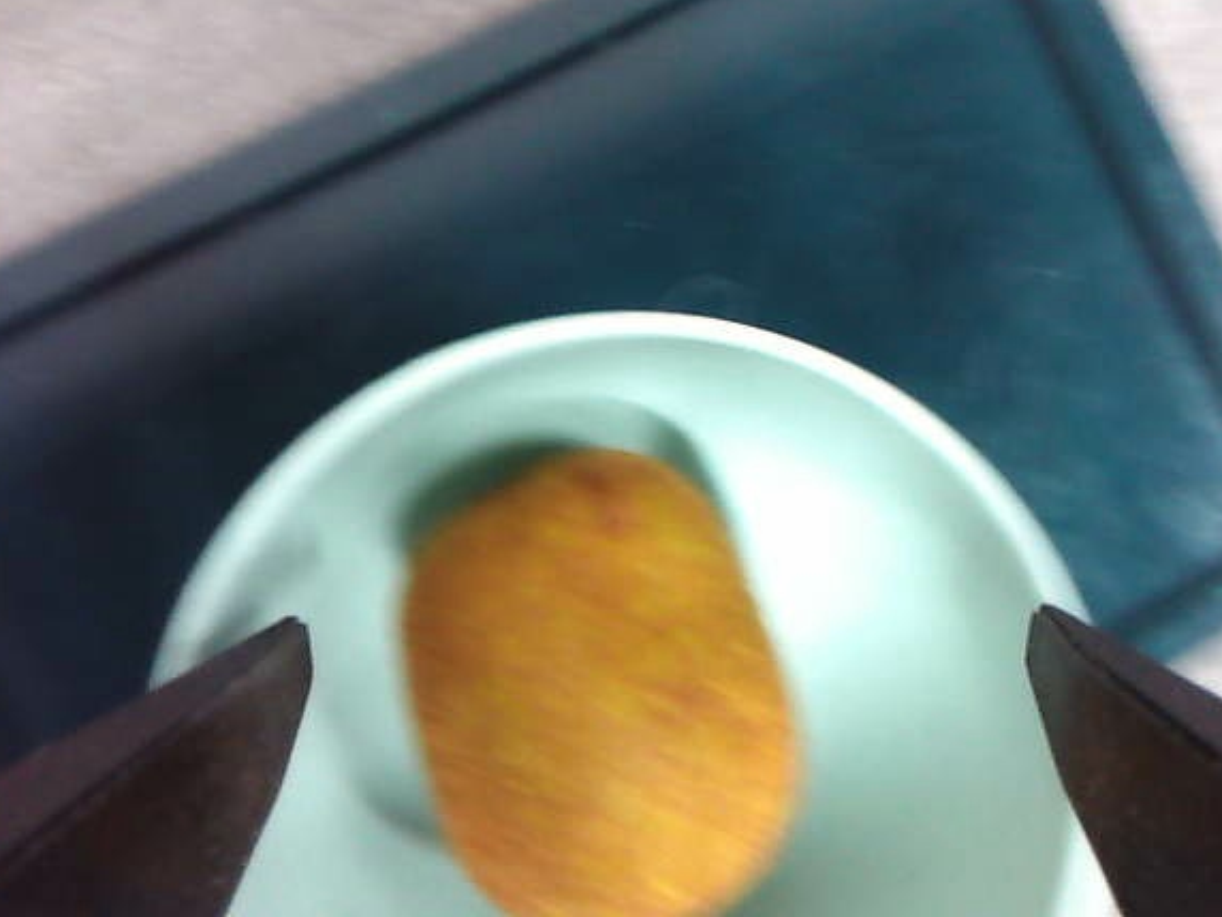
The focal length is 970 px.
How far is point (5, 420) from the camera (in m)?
0.17
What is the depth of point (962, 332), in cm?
18.7
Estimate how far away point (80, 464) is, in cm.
17.3
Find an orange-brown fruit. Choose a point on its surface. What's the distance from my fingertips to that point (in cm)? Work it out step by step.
Where the fingertips would meet: pixel (682, 638), depth ≈ 12.3 cm
Orange-brown fruit: pixel (594, 682), depth ≈ 13.3 cm
Ahead = object depth - fingertip depth = 13.3 - 12.3 = 1.0 cm
Right of the fingertips ≈ -1.2 cm
Down from the fingertips ≈ 0.8 cm
Straight-line distance = √(ahead² + right² + down²) = √(1.0² + (-1.2)² + 0.8²) = 1.8 cm
